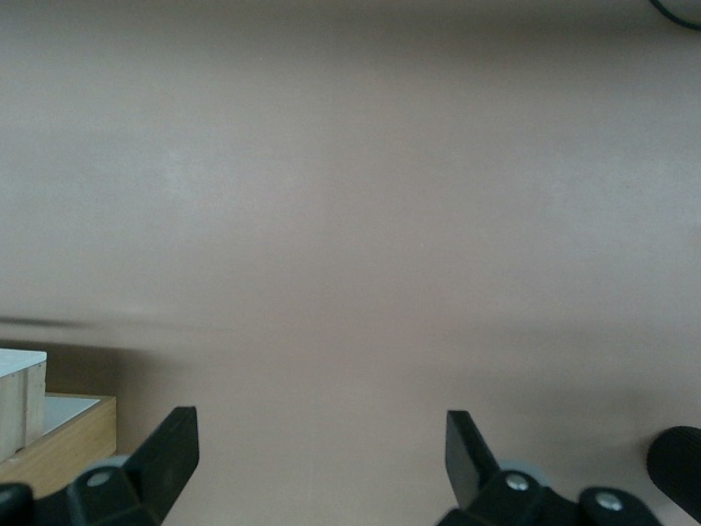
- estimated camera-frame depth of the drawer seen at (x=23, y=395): 41.9 cm
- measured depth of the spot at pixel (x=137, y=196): 54.5 cm
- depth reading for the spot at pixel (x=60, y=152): 54.4 cm
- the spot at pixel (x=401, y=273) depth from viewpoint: 54.3 cm
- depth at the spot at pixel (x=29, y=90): 53.9 cm
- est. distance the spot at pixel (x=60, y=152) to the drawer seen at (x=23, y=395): 30.6 cm
